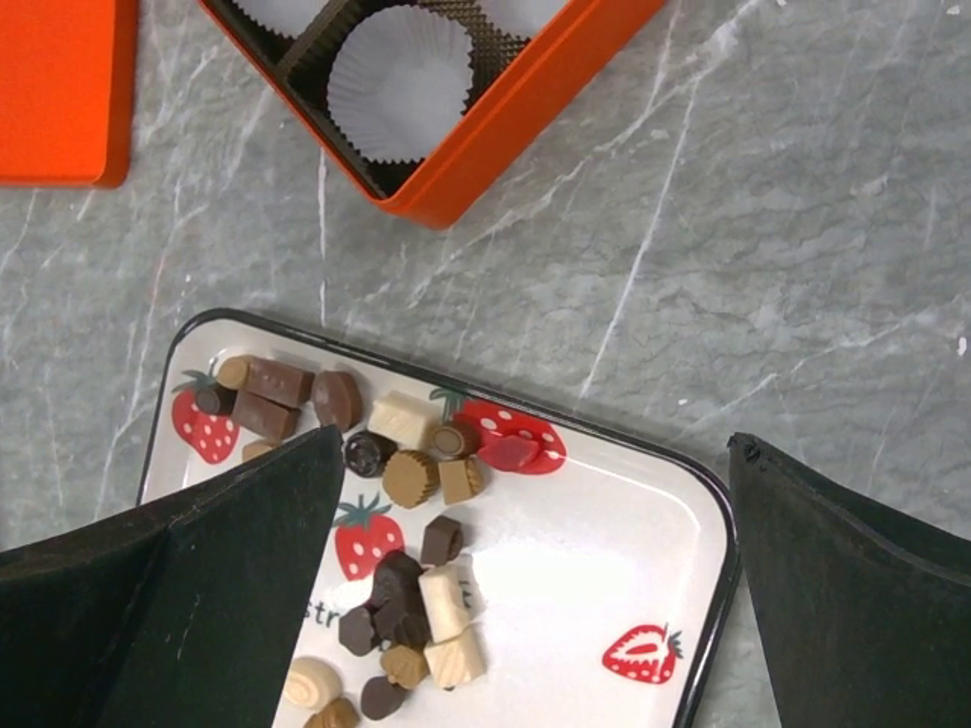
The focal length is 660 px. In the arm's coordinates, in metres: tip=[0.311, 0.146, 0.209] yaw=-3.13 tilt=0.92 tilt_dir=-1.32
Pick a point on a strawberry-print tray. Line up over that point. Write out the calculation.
Strawberry-print tray: pixel (598, 561)
Going straight down, the gripper lands at: (661, 401)
Gap right in the image ≈ -0.033 m
Gap up in the image ≈ -0.084 m
Image right, in the arm's axes = (cos(yaw), sin(yaw)) = (cos(-3.13), sin(-3.13)) = (-1.000, -0.012)
Image up, in the arm's axes = (-sin(yaw), cos(yaw)) = (0.012, -1.000)
Move = gap right · image right + gap up · image up = -0.033 · (-1.000, -0.012) + (-0.084) · (0.012, -1.000) = (0.032, 0.084) m
New position = tip + move = (0.311, 0.146) + (0.032, 0.084) = (0.343, 0.230) m
Length of the move = √(0.032² + 0.084²) = 0.090 m
Already lined up (within 0.02 m)? 0.090 ≥ 0.02, so no
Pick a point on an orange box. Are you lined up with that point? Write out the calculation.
Orange box: pixel (545, 76)
Going straight down, the gripper lands at: (661, 401)
Gap right in the image ≈ -0.047 m
Gap up in the image ≈ 0.157 m
Image right, in the arm's axes = (cos(yaw), sin(yaw)) = (cos(-3.13), sin(-3.13)) = (-1.000, -0.012)
Image up, in the arm's axes = (-sin(yaw), cos(yaw)) = (0.012, -1.000)
Move = gap right · image right + gap up · image up = -0.047 · (-1.000, -0.012) + 0.157 · (0.012, -1.000) = (0.049, -0.156) m
New position = tip + move = (0.311, 0.146) + (0.049, -0.156) = (0.360, -0.010) m
Length of the move = √(0.049² + (-0.156)²) = 0.164 m
Lined up (within 0.02 m)? 0.164 ≥ 0.02, so no
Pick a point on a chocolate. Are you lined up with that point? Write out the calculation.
Chocolate: pixel (366, 454)
Going straight down, the gripper lands at: (661, 401)
Gap right in the image ≈ -0.163 m
Gap up in the image ≈ -0.030 m
Image right, in the arm's axes = (cos(yaw), sin(yaw)) = (cos(-3.13), sin(-3.13)) = (-1.000, -0.012)
Image up, in the arm's axes = (-sin(yaw), cos(yaw)) = (0.012, -1.000)
Move = gap right · image right + gap up · image up = -0.163 · (-1.000, -0.012) + (-0.030) · (0.012, -1.000) = (0.163, 0.032) m
New position = tip + move = (0.311, 0.146) + (0.163, 0.032) = (0.474, 0.178) m
Length of the move = √(0.163² + 0.032²) = 0.166 m
Lined up (within 0.02 m)? 0.166 ≥ 0.02, so no
